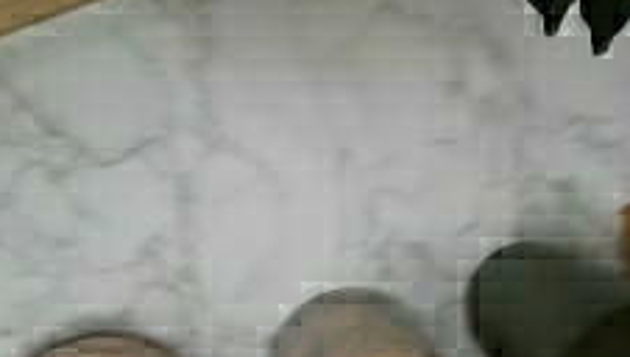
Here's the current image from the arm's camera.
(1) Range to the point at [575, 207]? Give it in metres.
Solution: 0.467
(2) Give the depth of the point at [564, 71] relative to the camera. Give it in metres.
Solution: 0.456
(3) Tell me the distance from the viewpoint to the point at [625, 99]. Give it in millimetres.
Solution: 459
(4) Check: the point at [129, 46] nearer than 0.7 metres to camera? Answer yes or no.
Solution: Yes
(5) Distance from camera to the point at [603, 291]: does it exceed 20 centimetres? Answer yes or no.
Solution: Yes
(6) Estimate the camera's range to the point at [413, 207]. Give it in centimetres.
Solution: 46.4
